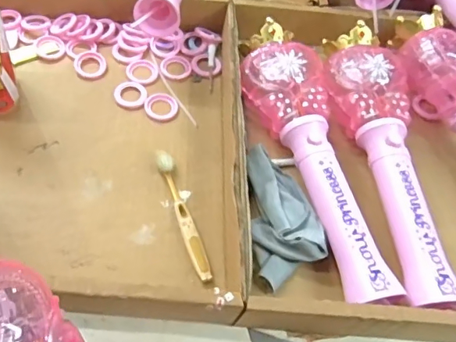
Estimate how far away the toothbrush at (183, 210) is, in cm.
46.5
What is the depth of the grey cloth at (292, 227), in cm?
46.2
